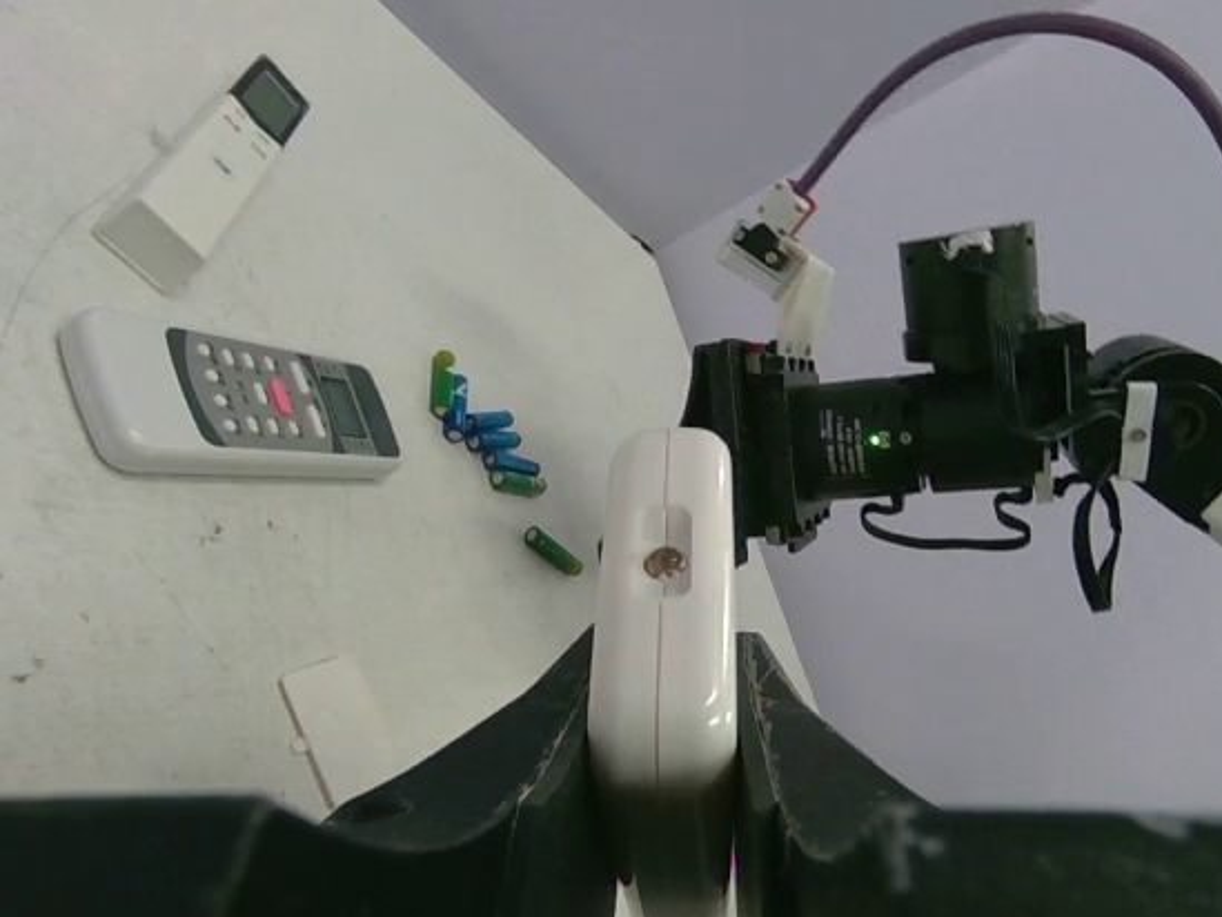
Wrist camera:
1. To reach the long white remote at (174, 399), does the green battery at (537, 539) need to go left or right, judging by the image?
left
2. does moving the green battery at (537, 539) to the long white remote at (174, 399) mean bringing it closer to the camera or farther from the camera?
closer
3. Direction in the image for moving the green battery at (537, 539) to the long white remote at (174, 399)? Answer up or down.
up
